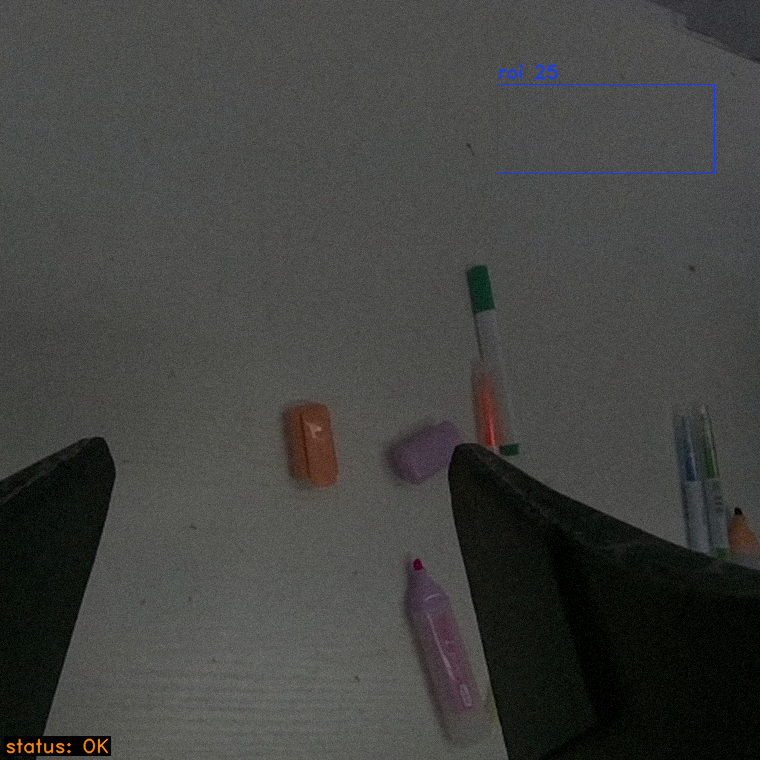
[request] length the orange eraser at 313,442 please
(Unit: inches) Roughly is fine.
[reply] approx. 2 inches
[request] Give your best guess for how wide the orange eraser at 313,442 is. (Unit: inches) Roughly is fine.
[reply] approx. 1 inch
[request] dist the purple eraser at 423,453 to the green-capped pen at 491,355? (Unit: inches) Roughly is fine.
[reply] approx. 3 inches
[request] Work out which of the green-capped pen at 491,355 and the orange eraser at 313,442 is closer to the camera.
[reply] the orange eraser
